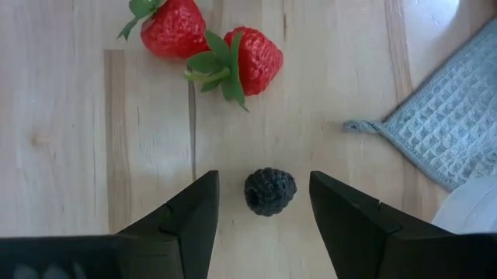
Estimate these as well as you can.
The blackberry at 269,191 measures 1.0 inches across.
